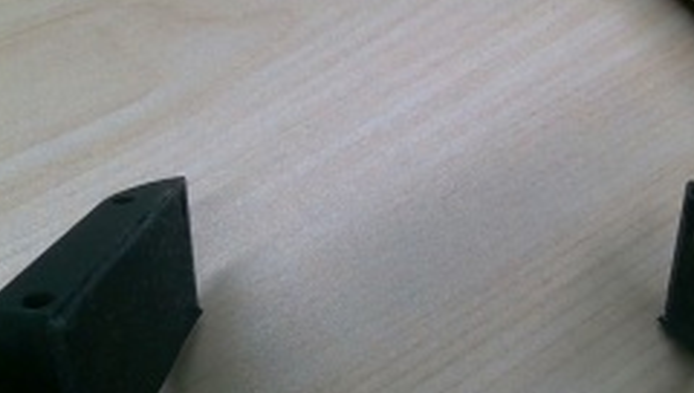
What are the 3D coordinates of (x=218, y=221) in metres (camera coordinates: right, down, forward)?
(-0.023, 0.004, 0.113)

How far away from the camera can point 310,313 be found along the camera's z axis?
104mm

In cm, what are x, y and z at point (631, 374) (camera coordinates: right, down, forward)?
(4.5, 2.8, 9.7)

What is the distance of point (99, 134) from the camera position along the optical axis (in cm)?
12.3

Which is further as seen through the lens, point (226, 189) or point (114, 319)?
point (226, 189)

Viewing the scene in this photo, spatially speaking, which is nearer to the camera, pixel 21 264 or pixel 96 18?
pixel 21 264

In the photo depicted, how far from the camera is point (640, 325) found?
0.100m

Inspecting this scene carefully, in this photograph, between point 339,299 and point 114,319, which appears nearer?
point 114,319

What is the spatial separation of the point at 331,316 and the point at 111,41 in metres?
0.076

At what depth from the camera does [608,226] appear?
4.26 inches

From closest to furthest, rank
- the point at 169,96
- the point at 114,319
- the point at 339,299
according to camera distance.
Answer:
the point at 114,319
the point at 339,299
the point at 169,96

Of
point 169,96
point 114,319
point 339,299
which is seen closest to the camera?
point 114,319

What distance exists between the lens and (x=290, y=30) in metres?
0.132

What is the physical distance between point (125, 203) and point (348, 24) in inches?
2.68

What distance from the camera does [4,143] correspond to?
0.123m

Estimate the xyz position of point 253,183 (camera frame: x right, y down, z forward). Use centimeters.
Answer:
(-1.7, -0.2, 11.6)

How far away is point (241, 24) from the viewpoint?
13.4 centimetres

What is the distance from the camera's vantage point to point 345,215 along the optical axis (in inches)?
4.41

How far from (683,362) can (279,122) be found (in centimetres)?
8.2

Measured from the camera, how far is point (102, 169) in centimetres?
11.9

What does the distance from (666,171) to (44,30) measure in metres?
0.129

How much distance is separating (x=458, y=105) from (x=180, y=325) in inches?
2.57

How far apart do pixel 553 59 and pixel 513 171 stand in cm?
2.8
